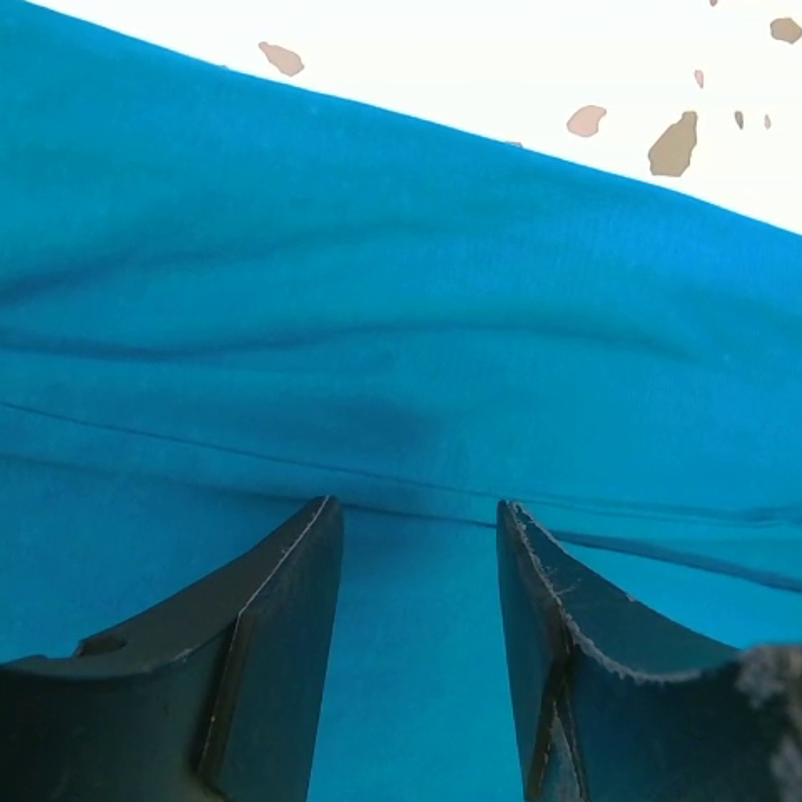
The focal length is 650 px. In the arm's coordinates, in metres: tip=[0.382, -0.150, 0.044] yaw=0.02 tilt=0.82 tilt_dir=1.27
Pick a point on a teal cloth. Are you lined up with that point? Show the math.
Teal cloth: at (214, 296)
Spot straight below the gripper: (384, 487)
Offset right in the picture: about -0.043 m
Offset up in the picture: about 0.050 m
Picture right, in the arm's axes = (cos(yaw), sin(yaw)) = (cos(0.02), sin(0.02)) = (1.000, 0.020)
Picture up, in the arm's axes = (-sin(yaw), cos(yaw)) = (-0.020, 1.000)
Move = offset right * picture right + offset up * picture up = -0.043 * (1.000, 0.020) + 0.050 * (-0.020, 1.000) = (-0.044, 0.049) m
Target = tip + move = (0.382, -0.150) + (-0.044, 0.049) = (0.338, -0.101) m
Length of the move = sqrt((-0.044)^2 + 0.049^2) = 0.066 m
Lined up (within 0.02 m)? 0.066 >= 0.02, so no
